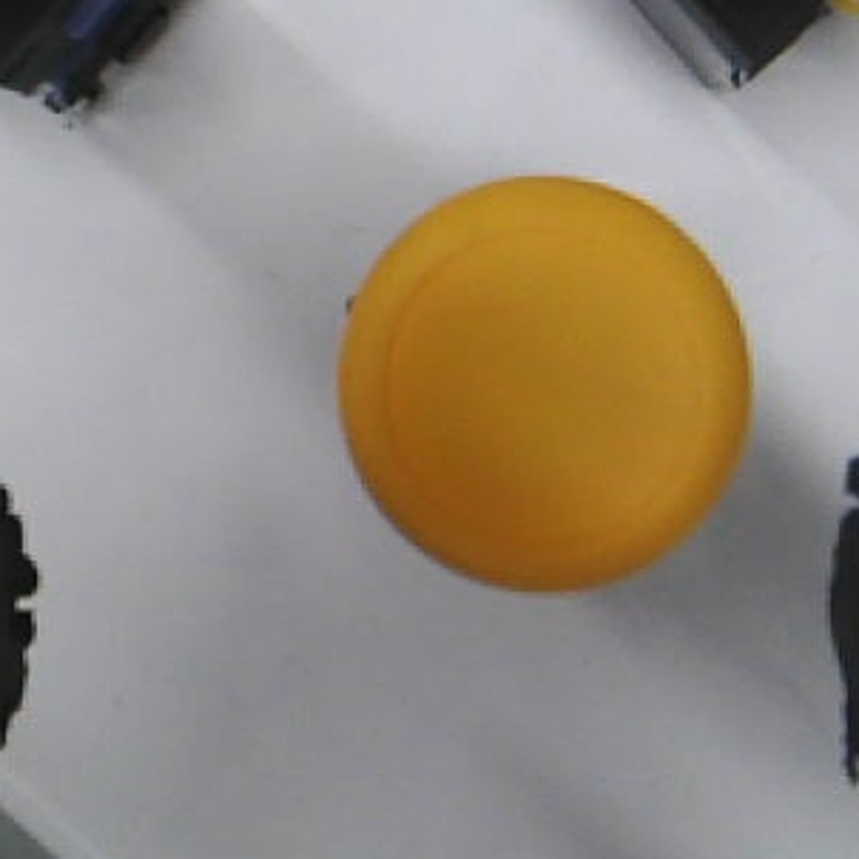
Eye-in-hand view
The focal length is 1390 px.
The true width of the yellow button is 0.038 metres.
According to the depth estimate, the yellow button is 0.127 metres from the camera.
